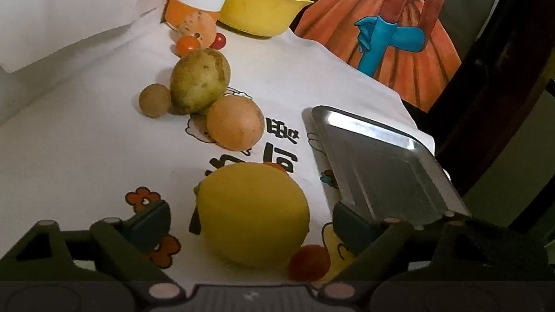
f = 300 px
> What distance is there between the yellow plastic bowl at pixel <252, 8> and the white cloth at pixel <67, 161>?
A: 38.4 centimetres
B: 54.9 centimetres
A
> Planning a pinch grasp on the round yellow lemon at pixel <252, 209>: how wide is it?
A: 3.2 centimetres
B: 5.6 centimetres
B
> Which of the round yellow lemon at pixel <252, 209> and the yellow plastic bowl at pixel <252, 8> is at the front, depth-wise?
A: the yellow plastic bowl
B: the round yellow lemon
B
